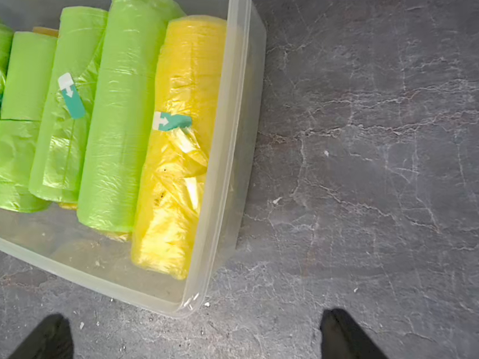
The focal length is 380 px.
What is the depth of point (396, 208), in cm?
24.4
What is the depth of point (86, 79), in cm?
26.1
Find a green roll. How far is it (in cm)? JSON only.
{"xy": [141, 9], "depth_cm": 23.6}
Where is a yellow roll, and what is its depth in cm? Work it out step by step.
Position in the image: (190, 56)
Edges: (148, 141), (210, 150)
Apparent span = √((210 - 148)² + (150 - 141)²) = 63 px
Real span ≈ 3.7 cm
Depth = focal length × real span / apparent span = 380 × 3.7 / 63 = 22.3 cm
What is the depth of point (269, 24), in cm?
29.2
